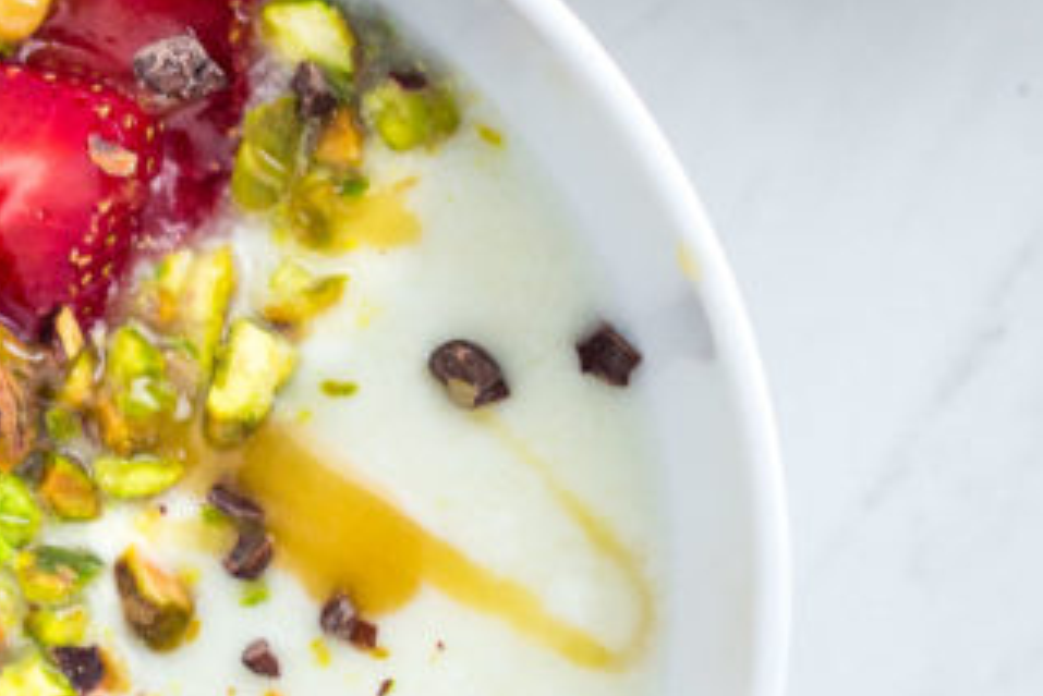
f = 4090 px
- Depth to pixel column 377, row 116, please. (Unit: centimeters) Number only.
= 38.9
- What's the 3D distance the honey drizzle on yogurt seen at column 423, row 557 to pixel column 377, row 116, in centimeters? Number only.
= 4.2
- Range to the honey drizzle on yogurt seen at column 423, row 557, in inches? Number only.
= 15.4
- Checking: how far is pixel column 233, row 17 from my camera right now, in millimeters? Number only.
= 390
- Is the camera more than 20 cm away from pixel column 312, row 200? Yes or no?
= Yes
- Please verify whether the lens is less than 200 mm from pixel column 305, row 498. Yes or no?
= No
